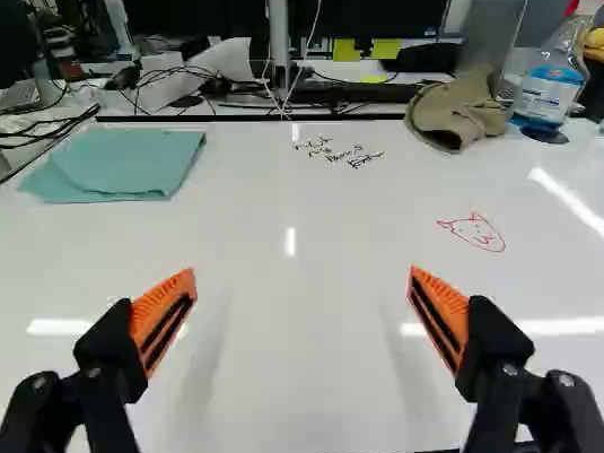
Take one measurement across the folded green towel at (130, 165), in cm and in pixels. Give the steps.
Physical size ≈ 26.5 cm
Edge pixels: (40, 165), (193, 165)
Size in the image = 193 - 40 = 153 px
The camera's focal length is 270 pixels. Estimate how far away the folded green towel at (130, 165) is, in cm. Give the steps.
Distance from the camera = focal length × physical size / size in the image = 270 × 26.5 / 153 = 46.8 cm
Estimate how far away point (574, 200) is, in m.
0.399
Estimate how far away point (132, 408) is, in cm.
19.9
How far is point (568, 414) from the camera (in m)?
0.087
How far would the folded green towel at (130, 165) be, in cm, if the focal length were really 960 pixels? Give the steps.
Distance from the camera = focal length × physical size / size in the image = 960 × 26.5 / 153 = 166.3 cm
